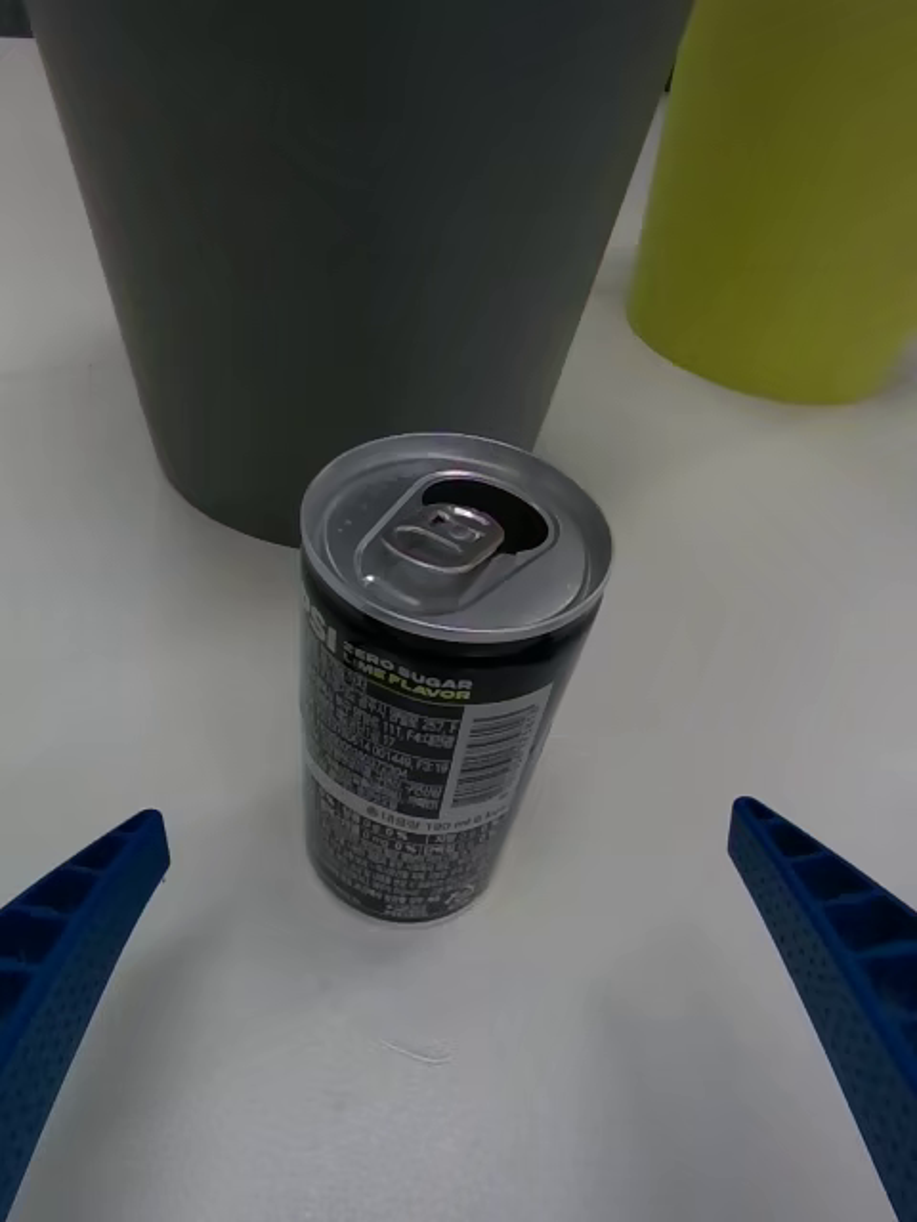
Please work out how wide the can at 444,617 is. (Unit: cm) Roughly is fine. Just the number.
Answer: 5
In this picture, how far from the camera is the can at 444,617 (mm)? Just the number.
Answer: 113
